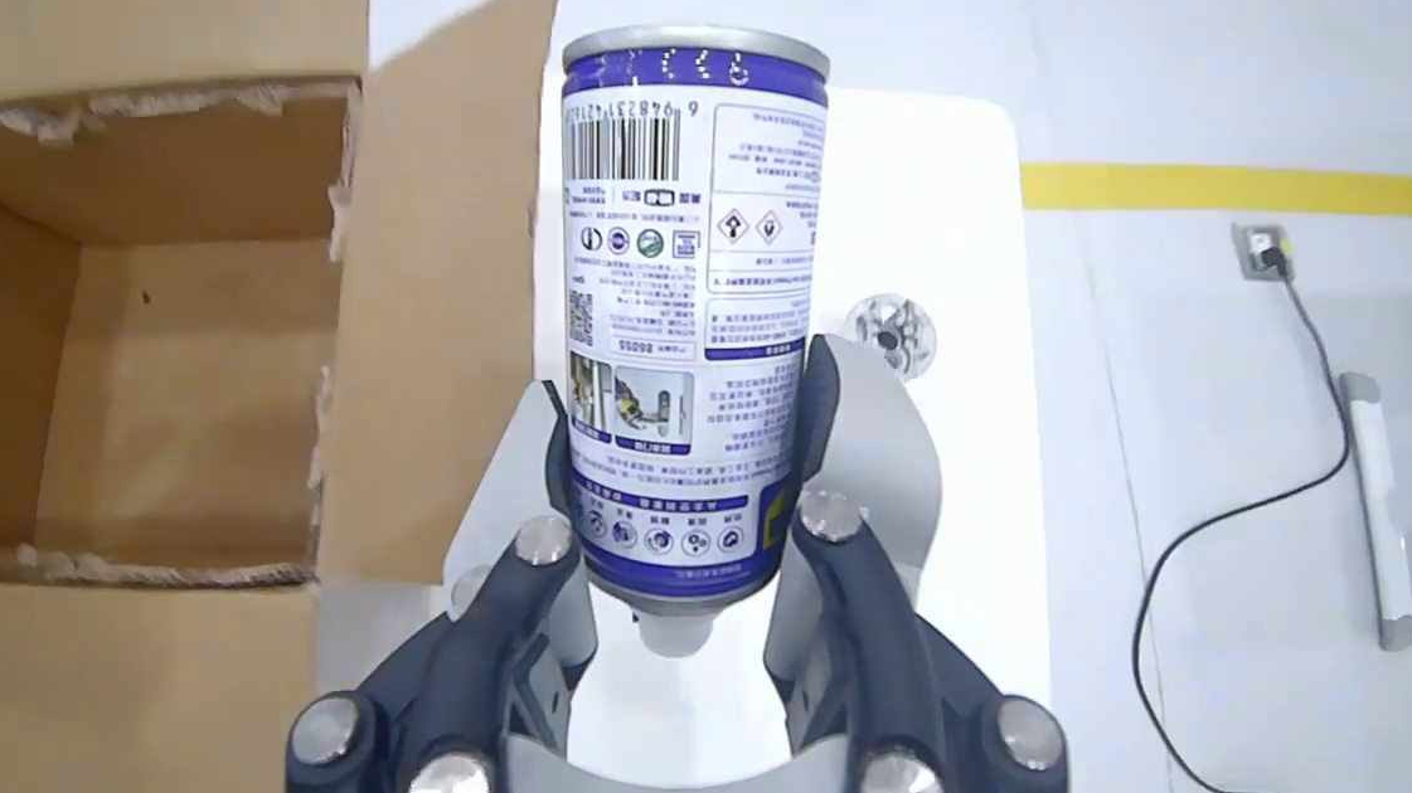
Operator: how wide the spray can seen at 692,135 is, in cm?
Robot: 4.0 centimeters
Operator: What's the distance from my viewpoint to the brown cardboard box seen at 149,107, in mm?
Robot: 288 millimeters
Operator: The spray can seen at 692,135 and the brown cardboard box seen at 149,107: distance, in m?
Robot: 0.347 meters
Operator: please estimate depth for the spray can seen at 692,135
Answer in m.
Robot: 0.089 meters
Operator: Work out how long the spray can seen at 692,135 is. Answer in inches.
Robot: 4.3 inches
